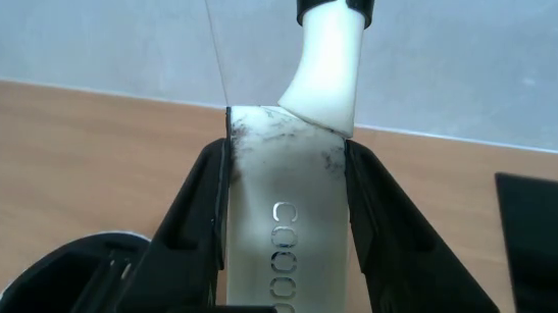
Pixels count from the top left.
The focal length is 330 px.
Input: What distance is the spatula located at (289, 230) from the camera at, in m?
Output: 0.124
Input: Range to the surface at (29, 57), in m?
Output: 0.845
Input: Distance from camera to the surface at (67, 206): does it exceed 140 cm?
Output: No.
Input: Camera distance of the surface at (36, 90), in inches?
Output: 36.6
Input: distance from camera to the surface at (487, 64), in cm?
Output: 51.7
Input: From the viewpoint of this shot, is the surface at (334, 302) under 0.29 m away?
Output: Yes.
